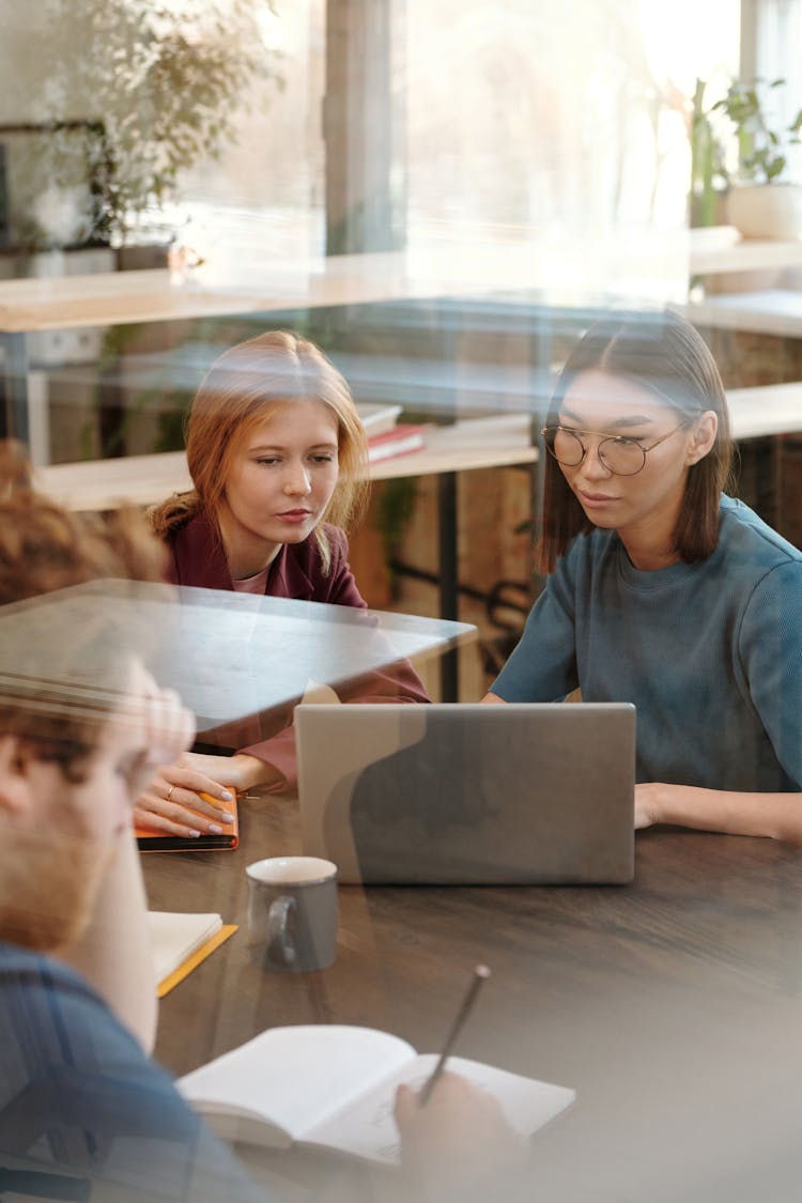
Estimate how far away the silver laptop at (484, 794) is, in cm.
237.3
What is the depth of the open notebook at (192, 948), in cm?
227.5
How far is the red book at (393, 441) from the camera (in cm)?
258.3
